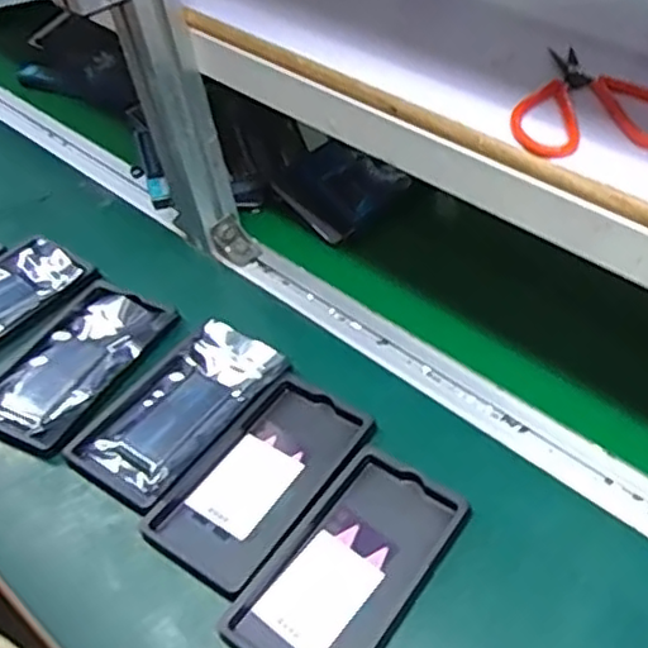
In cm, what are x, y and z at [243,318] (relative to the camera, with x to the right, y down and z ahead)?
(-7.0, -0.6, 70.3)

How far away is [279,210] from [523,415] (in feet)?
1.113

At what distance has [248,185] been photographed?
0.762m

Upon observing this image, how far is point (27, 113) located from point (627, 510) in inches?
32.34

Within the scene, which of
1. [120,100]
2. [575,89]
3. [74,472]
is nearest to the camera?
[575,89]

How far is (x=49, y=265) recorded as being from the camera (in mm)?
729

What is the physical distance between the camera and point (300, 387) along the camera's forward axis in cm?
60.7

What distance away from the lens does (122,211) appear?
2.625 feet

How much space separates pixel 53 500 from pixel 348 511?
0.706 feet

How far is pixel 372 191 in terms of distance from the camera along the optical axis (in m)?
0.752

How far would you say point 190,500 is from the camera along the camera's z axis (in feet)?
1.819

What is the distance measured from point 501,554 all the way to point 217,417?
239 mm

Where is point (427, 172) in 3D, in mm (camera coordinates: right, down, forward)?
(70, -101, 489)

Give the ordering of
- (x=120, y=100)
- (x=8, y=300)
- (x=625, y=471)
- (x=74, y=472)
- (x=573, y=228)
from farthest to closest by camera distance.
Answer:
(x=120, y=100)
(x=8, y=300)
(x=74, y=472)
(x=625, y=471)
(x=573, y=228)

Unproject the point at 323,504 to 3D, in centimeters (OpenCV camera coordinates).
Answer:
(0.2, 12.6, 53.3)

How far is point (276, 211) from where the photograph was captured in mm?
774

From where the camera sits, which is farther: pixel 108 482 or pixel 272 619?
pixel 108 482

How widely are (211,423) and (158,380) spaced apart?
0.067 m

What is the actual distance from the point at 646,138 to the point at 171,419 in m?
0.404

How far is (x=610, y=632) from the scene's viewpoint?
0.455m

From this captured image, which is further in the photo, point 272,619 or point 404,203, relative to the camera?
point 404,203

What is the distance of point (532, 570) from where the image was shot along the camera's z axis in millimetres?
489

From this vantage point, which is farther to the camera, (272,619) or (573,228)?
(272,619)
